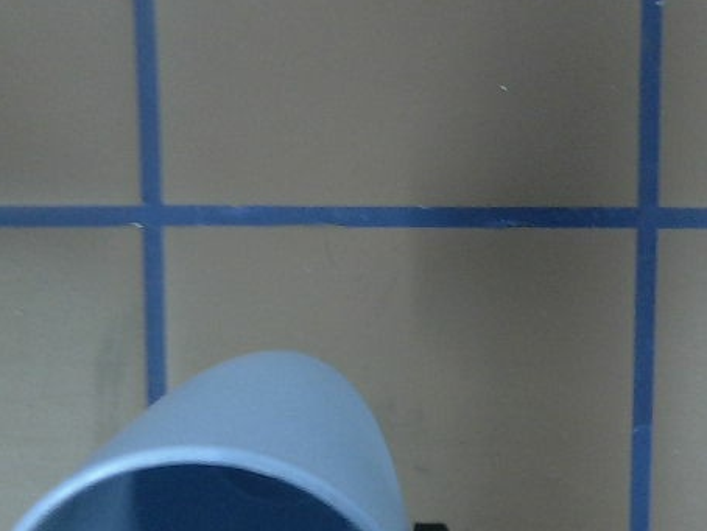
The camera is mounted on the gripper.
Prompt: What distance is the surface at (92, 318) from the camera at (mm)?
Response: 349

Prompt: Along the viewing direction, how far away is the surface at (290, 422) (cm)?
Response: 14.1

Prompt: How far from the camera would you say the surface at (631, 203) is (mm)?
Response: 346

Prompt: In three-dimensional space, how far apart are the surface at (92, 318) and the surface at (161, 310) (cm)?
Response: 3.3

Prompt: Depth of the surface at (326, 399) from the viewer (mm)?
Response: 174

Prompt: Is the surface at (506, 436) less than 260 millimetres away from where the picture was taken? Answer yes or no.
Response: no

